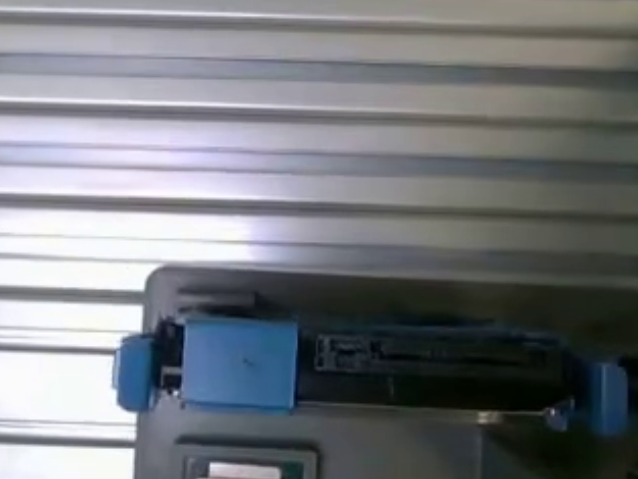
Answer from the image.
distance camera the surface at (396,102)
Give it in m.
Around 0.345 metres.

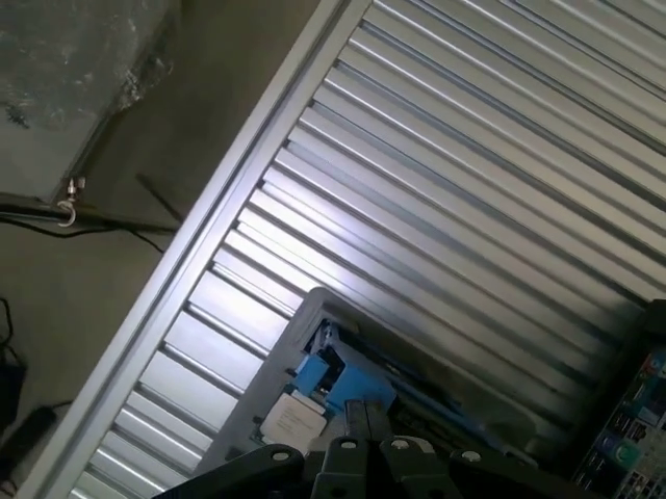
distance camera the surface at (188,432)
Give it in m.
Around 0.338 metres.

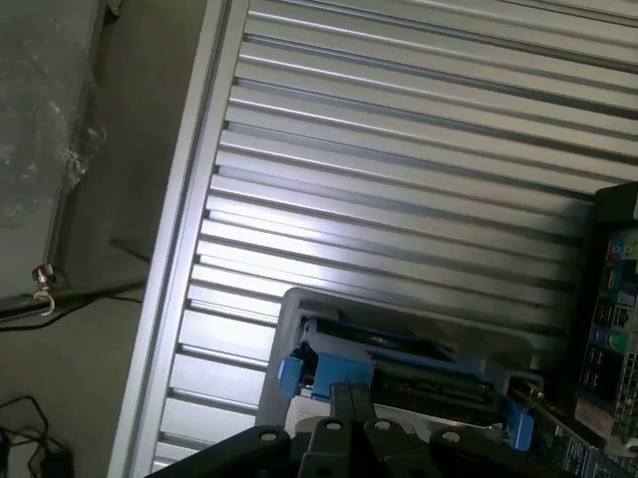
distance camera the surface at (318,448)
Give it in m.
Around 0.094 metres.

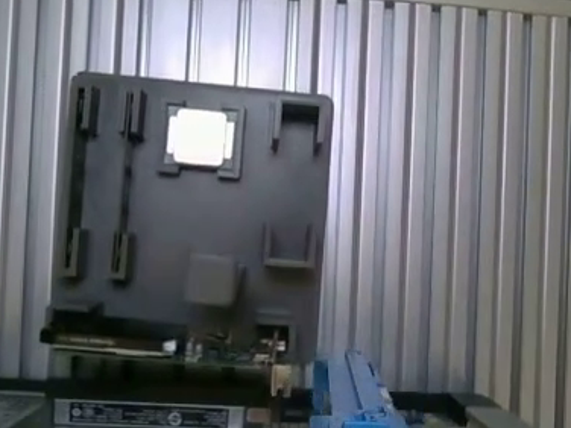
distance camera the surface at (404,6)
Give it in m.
Around 0.504 metres.

